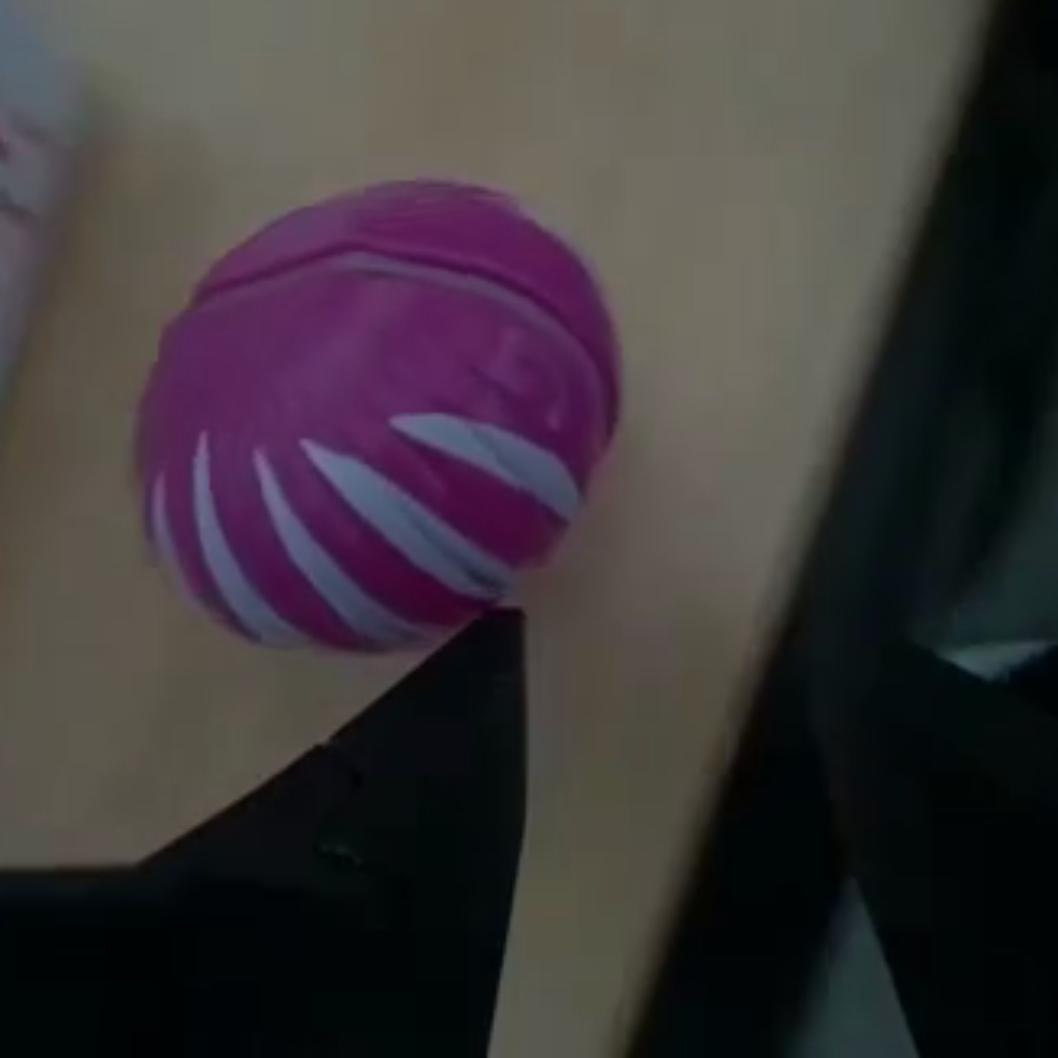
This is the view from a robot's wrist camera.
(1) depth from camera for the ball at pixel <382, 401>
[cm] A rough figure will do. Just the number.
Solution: 10
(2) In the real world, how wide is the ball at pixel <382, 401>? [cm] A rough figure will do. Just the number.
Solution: 5
